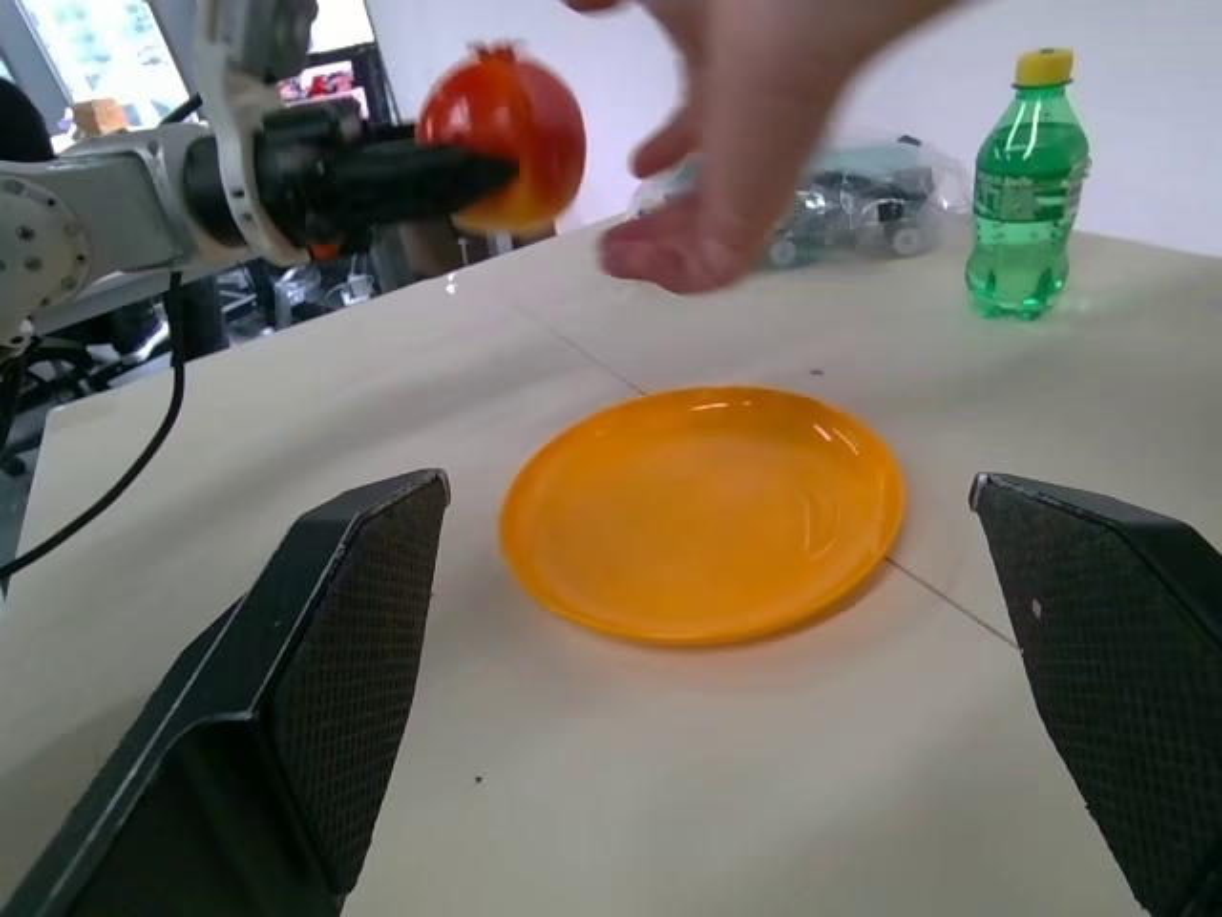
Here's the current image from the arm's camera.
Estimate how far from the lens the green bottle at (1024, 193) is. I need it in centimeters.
48.1 centimeters.
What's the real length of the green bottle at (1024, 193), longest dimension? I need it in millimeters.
166 millimeters.
